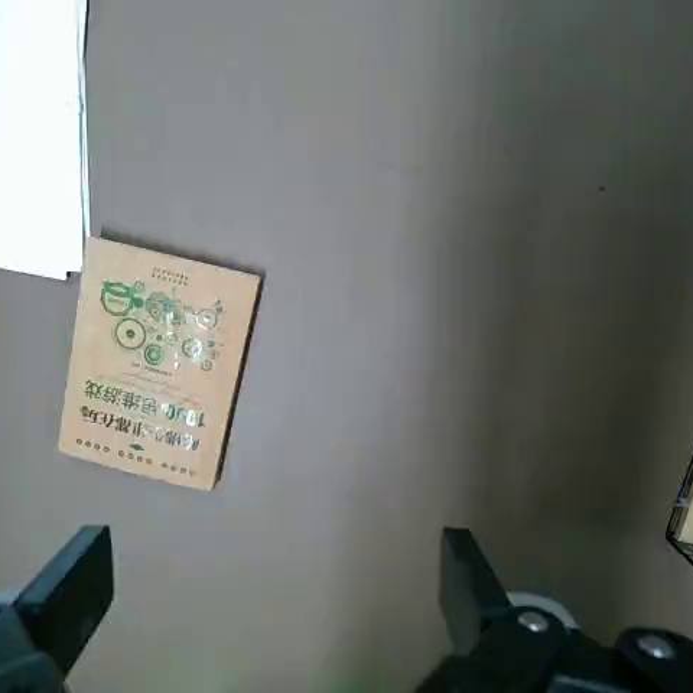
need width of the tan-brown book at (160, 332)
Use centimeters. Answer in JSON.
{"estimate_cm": 17.3}

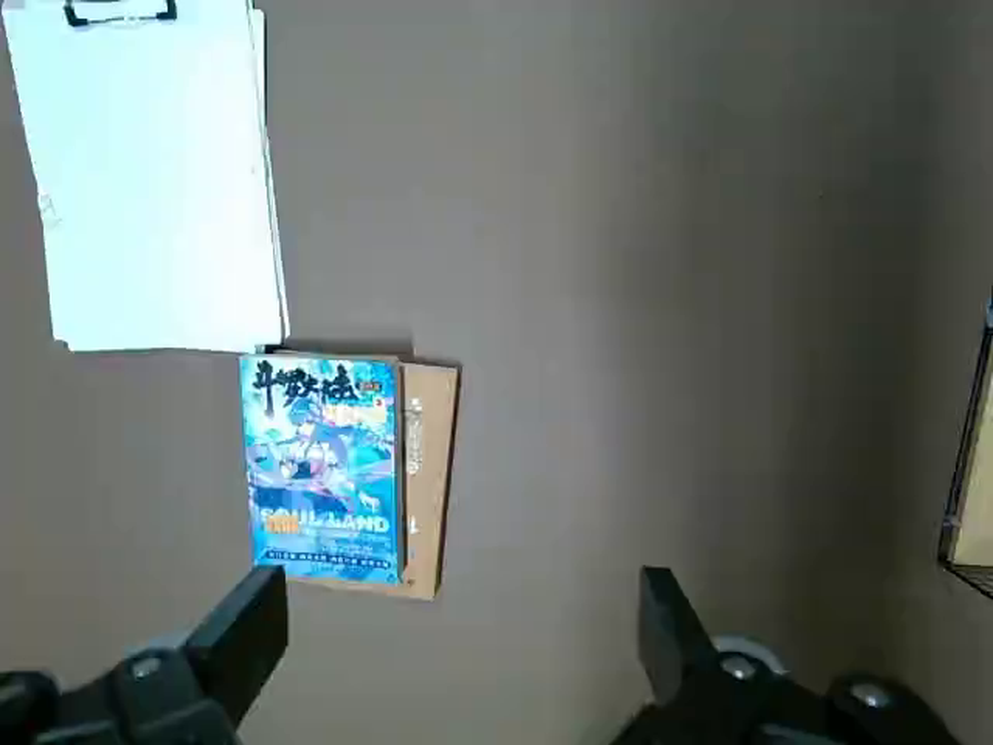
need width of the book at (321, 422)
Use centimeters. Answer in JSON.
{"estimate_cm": 14.7}

